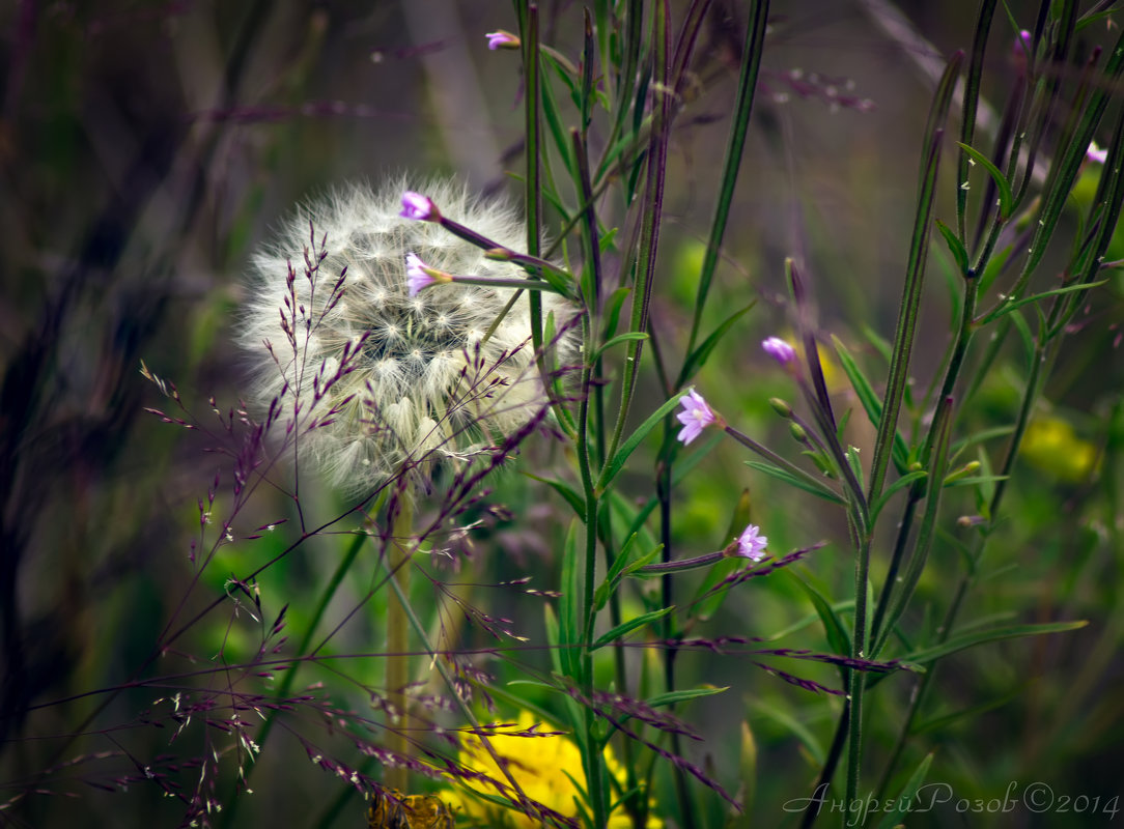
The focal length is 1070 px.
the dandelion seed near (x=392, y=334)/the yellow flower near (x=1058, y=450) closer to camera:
The dandelion seed.
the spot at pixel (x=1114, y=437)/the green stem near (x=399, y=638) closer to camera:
The green stem near (x=399, y=638).
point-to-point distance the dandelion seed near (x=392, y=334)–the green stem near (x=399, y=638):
2 inches.
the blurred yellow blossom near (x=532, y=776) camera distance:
7 inches.
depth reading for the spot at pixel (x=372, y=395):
7 inches.
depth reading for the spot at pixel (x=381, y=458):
7 inches.
